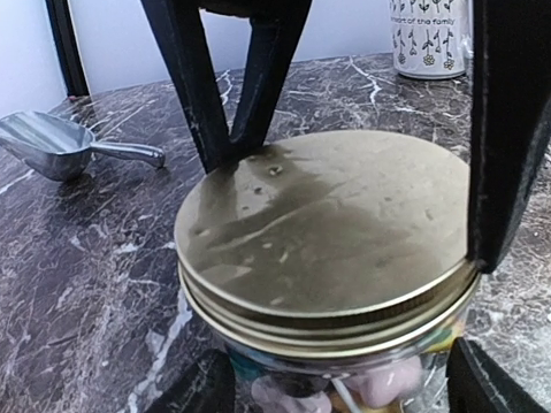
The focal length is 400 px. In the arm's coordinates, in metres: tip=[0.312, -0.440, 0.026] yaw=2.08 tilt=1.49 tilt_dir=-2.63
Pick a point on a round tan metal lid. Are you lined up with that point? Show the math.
Round tan metal lid: at (339, 223)
Spot straight below the gripper: (342, 366)
Gap right in the image ≈ 0.002 m
Gap up in the image ≈ 0.016 m
Image right, in the arm's axes = (cos(yaw), sin(yaw)) = (cos(2.08), sin(2.08)) = (-0.487, 0.873)
Image up, in the arm's axes = (-sin(yaw), cos(yaw)) = (-0.873, -0.487)
Move = gap right · image right + gap up · image up = 0.002 · (-0.487, 0.873) + 0.016 · (-0.873, -0.487) = (-0.015, -0.006) m
Goal = tip + move = (0.312, -0.440) + (-0.015, -0.006) = (0.297, -0.446) m
Length of the move = √((-0.015)² + (-0.006)²) = 0.016 m
Lined up (within 0.02 m)? 0.016 < 0.02, so yes
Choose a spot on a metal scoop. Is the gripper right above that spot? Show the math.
Metal scoop: at (38, 146)
Spot straight below the gripper: (342, 366)
Gap right in the image ≈ -0.252 m
Gap up in the image ≈ 0.184 m
Image right, in the arm's axes = (cos(yaw), sin(yaw)) = (cos(2.08), sin(2.08)) = (-0.487, 0.873)
Image up, in the arm's axes = (-sin(yaw), cos(yaw)) = (-0.873, -0.487)
Move = gap right · image right + gap up · image up = -0.252 · (-0.487, 0.873) + 0.184 · (-0.873, -0.487) = (-0.038, -0.310) m
Goal = tip + move = (0.312, -0.440) + (-0.038, -0.310) = (0.274, -0.750) m
Length of the move = √((-0.038)² + (-0.310)²) = 0.312 m
Lined up (within 0.02 m)? 0.312 ≥ 0.02, so no
